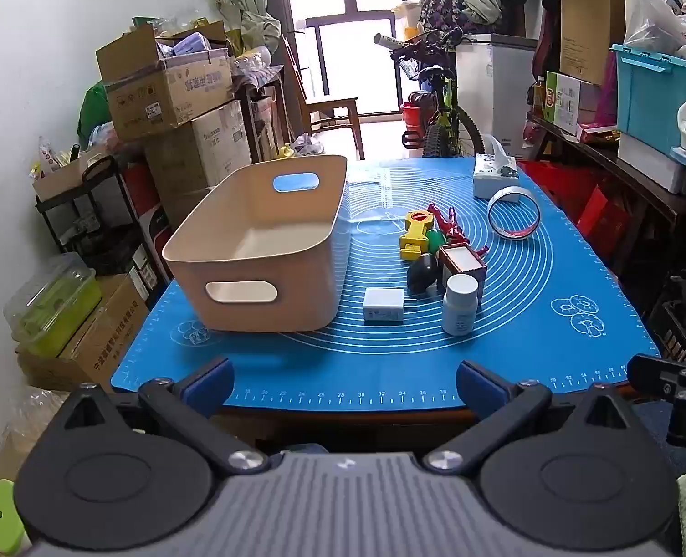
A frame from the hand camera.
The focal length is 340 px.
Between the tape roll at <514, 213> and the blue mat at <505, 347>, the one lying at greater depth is the tape roll.
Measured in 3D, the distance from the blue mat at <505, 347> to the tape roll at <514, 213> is 31.8 cm.
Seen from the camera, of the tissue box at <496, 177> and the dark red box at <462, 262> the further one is the tissue box.
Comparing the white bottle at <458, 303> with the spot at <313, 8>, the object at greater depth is the spot at <313, 8>.
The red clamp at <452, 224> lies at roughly 47.0 cm from the camera.
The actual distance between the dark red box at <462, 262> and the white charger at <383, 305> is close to 10.1 cm.
